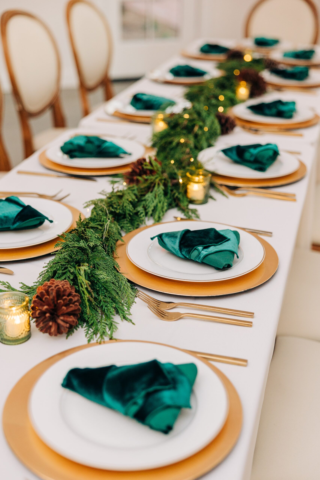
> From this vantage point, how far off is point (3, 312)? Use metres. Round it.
1.29
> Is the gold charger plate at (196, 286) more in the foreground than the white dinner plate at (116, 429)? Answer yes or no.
no
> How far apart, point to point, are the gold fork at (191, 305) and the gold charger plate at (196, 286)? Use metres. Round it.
0.06
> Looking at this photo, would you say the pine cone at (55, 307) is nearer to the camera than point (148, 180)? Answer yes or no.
yes
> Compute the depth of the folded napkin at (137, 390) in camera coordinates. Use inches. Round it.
45
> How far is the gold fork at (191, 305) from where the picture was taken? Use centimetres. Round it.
143
